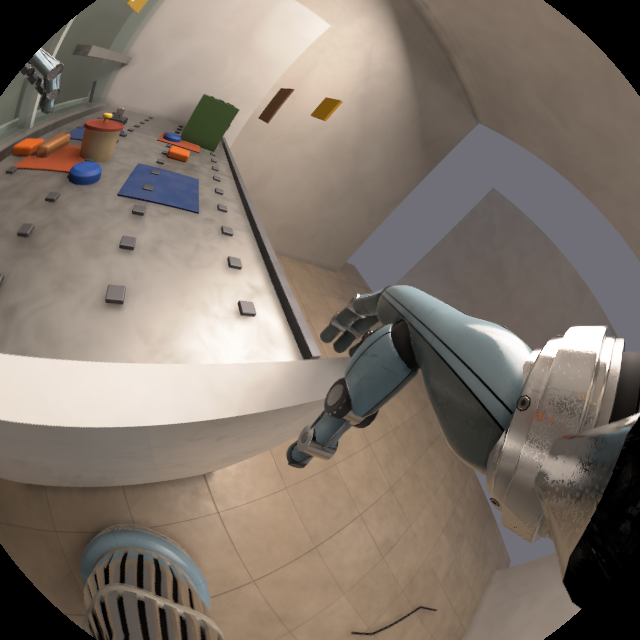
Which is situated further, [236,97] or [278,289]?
[236,97]

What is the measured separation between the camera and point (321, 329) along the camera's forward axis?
2185 millimetres

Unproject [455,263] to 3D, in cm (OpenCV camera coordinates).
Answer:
(242.4, -101.1, 364.6)

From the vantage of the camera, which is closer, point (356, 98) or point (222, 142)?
point (222, 142)

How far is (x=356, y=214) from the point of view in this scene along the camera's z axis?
2532 mm

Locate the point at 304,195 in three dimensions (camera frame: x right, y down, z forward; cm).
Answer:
(-15.1, -121.4, 207.1)

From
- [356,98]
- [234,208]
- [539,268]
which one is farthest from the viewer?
[539,268]

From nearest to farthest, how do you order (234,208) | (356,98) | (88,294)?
(88,294) < (234,208) < (356,98)

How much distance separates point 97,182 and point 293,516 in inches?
58.74

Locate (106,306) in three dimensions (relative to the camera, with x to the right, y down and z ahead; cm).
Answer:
(-23.7, -1.5, 18.5)

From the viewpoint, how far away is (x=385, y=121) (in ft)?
5.26

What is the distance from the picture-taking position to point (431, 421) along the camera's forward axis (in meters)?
2.38

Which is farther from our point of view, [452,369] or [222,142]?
[222,142]

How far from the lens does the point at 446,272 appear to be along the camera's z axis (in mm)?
3768

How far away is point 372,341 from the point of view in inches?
4.33

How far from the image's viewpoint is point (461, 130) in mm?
1816

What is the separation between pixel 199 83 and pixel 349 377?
1533 millimetres

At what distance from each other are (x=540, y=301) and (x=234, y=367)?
4276 mm

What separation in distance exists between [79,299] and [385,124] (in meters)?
2.52

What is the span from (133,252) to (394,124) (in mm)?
2488

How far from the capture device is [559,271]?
227.6 cm

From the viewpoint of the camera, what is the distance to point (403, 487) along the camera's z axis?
147.6 centimetres

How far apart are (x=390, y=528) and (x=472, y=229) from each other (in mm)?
4438
